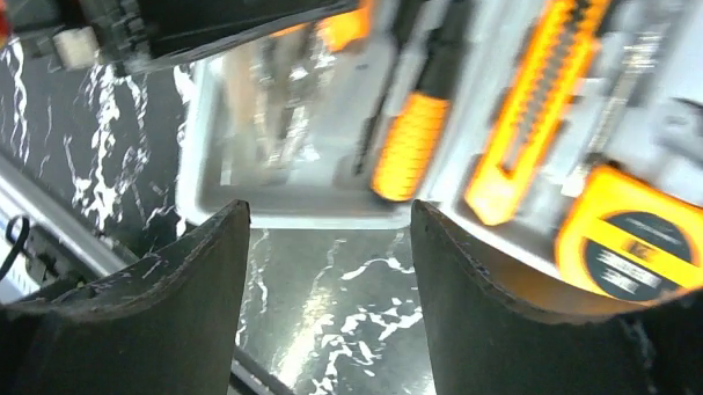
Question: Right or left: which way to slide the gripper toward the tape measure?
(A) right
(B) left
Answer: A

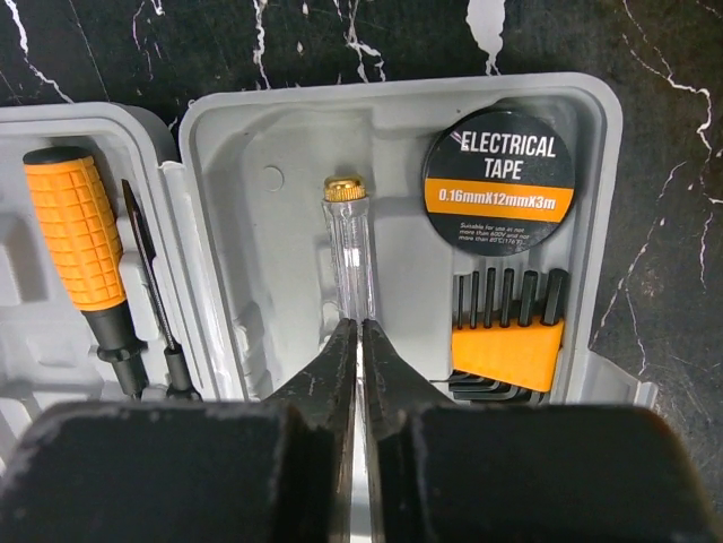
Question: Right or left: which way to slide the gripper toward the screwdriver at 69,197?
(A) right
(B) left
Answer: B

